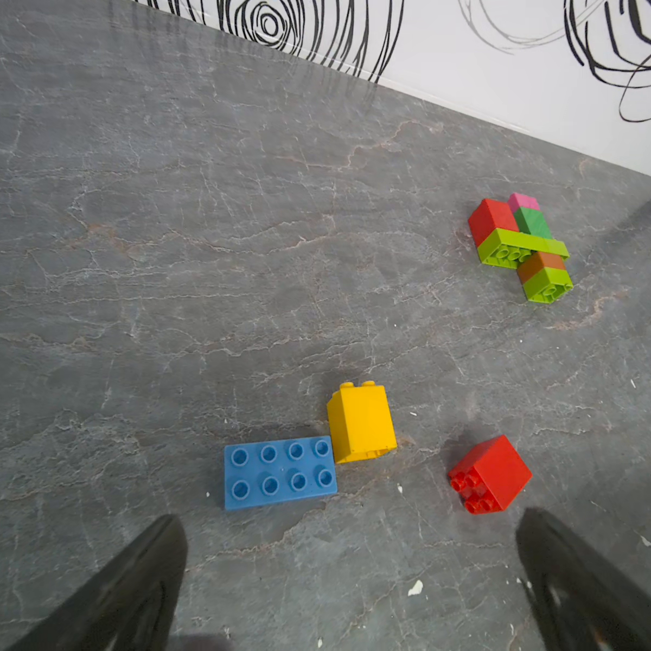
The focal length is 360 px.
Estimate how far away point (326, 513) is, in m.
0.228
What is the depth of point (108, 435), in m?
0.206
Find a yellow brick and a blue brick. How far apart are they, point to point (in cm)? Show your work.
Yellow brick: at (357, 408), depth ~ 23.2 cm
Blue brick: at (273, 471), depth ~ 20.8 cm
Offset in the image plane ~ 5.6 cm
Depth offset = 23.2 - 20.8 = 2.4 cm
Straight-line distance = sqrt(offset in the image plane**2 + depth offset**2) = sqrt(5.6**2 + 2.4**2) = 6.1 cm
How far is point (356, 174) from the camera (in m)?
0.380
